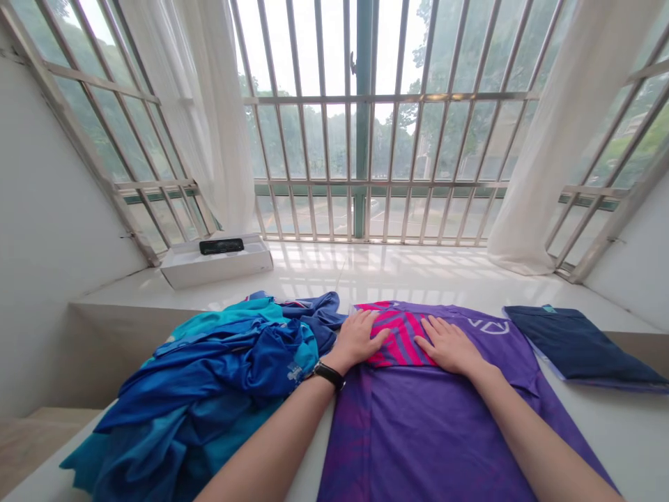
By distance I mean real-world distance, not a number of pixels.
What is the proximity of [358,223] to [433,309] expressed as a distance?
0.78 metres

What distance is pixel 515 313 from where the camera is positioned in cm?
46.1

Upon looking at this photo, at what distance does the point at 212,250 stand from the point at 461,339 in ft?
3.40

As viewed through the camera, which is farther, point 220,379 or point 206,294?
point 206,294

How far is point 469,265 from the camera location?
89.8 cm

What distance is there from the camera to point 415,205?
3.462ft

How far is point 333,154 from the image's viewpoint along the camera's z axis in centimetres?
109.5

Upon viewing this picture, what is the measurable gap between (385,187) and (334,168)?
31.2 centimetres

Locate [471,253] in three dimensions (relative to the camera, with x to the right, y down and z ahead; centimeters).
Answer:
(70.4, 1.9, 102.7)

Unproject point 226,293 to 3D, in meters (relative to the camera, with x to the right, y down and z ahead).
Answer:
(-0.441, 0.229, 0.952)

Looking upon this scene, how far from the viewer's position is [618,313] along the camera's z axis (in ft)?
1.95

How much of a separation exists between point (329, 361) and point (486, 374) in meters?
0.26

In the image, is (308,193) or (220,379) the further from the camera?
(308,193)

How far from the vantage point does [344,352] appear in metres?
0.39

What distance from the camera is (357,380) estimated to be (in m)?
0.38

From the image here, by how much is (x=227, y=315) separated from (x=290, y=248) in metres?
0.87

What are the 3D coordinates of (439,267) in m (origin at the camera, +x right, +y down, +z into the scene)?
(0.466, 0.098, 0.908)

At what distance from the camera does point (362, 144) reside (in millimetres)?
976

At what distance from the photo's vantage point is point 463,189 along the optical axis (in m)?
0.99

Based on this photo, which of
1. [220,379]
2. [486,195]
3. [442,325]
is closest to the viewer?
[220,379]

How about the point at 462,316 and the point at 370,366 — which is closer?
the point at 370,366

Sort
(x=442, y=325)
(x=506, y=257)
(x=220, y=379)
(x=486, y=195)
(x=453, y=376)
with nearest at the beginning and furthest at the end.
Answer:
1. (x=220, y=379)
2. (x=453, y=376)
3. (x=442, y=325)
4. (x=506, y=257)
5. (x=486, y=195)

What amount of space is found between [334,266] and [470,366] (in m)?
1.06
